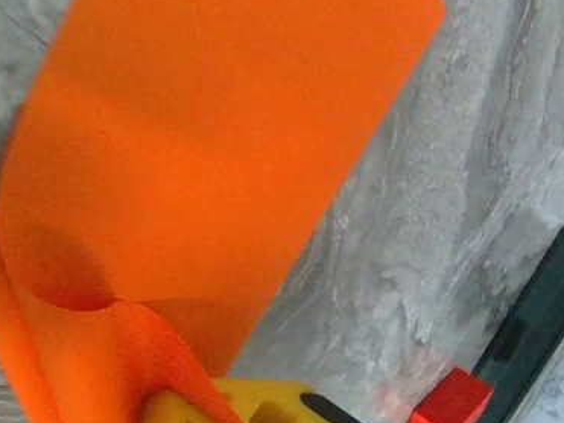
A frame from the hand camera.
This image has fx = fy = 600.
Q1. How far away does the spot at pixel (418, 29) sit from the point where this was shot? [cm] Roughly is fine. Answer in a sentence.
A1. I'd estimate 17 cm.

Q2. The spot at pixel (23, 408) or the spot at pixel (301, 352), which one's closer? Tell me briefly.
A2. The spot at pixel (23, 408), I think.

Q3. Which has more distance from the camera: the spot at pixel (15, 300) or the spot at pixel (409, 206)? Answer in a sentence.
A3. It would be the spot at pixel (409, 206).

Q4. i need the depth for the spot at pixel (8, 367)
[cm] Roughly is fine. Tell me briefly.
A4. Approximately 11 cm.

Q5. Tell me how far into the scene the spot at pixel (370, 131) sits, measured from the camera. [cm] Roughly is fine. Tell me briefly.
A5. Roughly 18 cm.

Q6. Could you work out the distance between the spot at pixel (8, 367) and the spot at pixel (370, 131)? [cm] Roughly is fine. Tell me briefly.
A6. Roughly 11 cm in a straight line.

